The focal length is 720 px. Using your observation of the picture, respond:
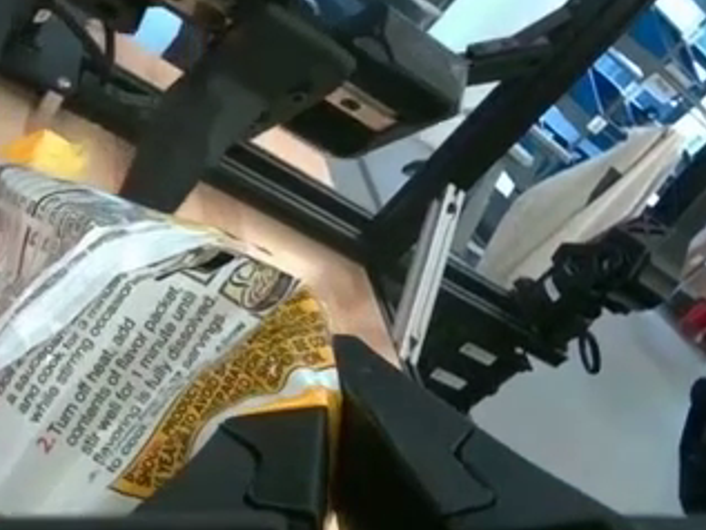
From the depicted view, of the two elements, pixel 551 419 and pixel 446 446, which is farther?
pixel 551 419

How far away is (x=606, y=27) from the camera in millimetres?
555

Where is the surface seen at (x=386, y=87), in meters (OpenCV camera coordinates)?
(0.009, -0.048, 0.199)

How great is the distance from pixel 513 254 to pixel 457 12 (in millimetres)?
2562

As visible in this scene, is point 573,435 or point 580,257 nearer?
point 580,257

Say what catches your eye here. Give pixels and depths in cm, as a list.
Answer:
- packet [105,373]: 9.1 cm

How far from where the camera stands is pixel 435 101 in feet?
0.66

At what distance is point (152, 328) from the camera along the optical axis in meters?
0.09

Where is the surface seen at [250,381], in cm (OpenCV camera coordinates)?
(-1.3, 1.4, 8.7)

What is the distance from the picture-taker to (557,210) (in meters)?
2.03

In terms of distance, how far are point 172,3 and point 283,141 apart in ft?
1.81

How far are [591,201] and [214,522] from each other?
6.687ft

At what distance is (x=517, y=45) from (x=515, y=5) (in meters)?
3.79

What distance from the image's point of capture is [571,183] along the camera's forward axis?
2.09 m

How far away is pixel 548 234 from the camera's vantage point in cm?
198.7

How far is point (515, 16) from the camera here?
406.7 centimetres

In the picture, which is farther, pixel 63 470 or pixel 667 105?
pixel 667 105

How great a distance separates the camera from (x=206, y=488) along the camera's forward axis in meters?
0.06
